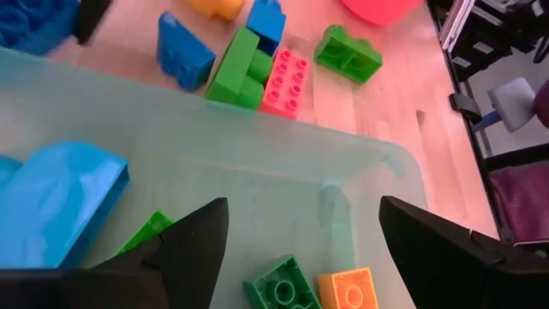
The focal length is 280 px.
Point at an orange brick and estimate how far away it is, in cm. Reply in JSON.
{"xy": [348, 287], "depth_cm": 18.5}
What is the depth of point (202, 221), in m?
0.083
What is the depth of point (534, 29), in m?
0.524
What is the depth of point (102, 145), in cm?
17.3
